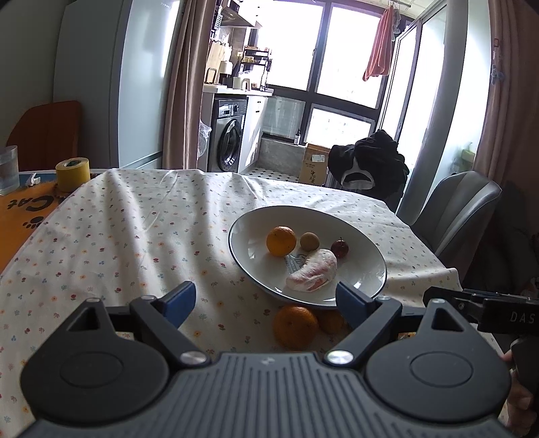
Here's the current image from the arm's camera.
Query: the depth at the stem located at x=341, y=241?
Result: About 34.7 cm.
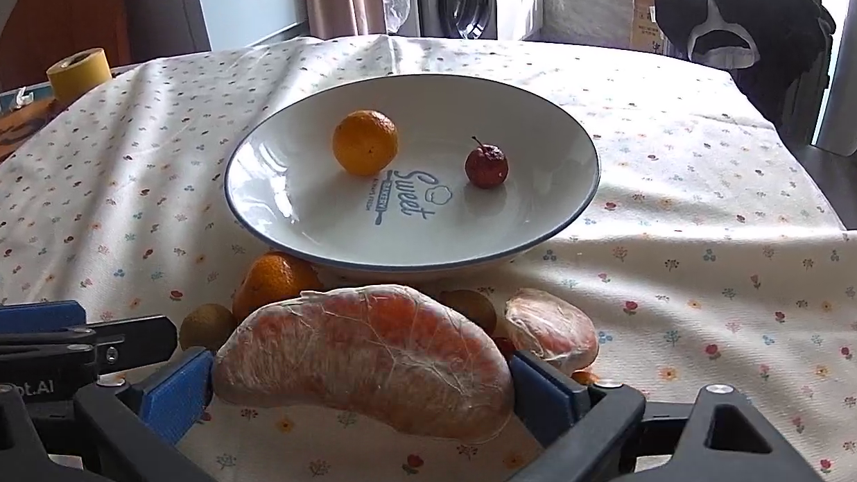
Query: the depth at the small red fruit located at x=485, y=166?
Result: About 28.6 cm.
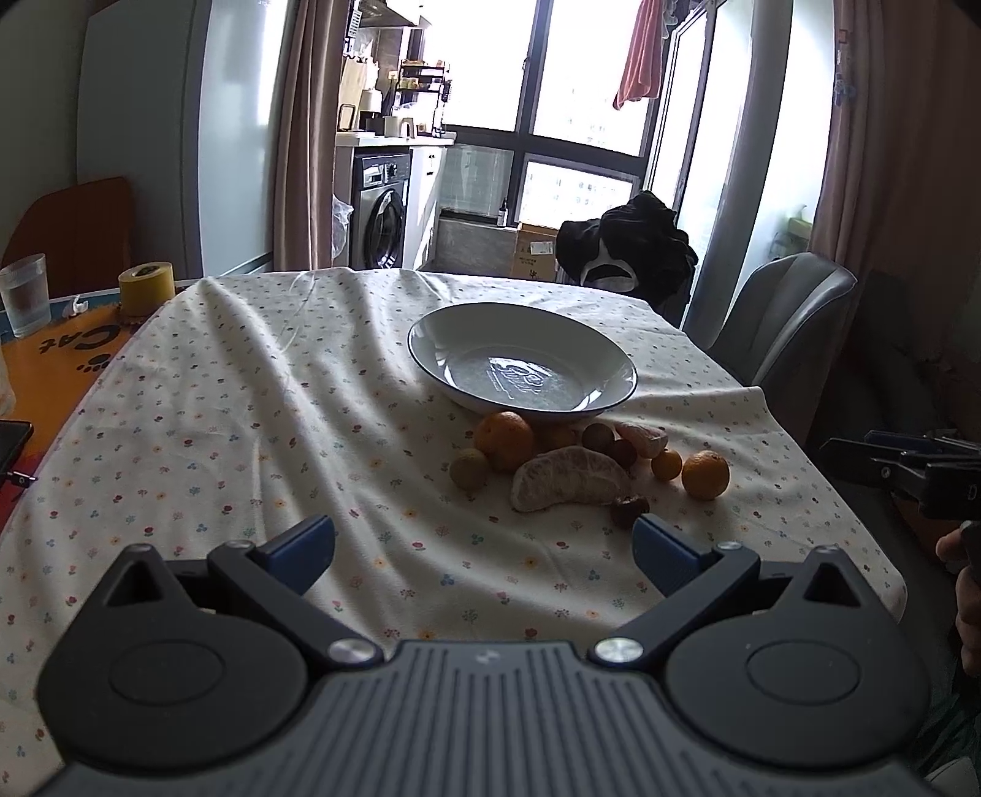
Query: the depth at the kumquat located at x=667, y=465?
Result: About 32.3 cm.
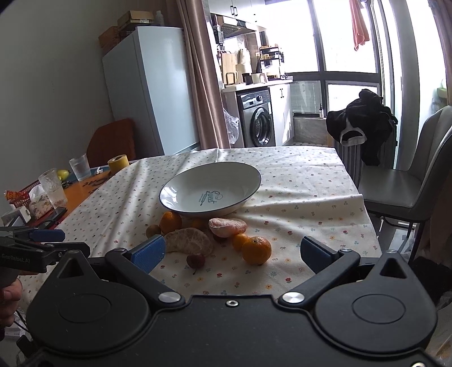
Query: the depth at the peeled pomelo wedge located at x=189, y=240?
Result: About 30.4 cm.
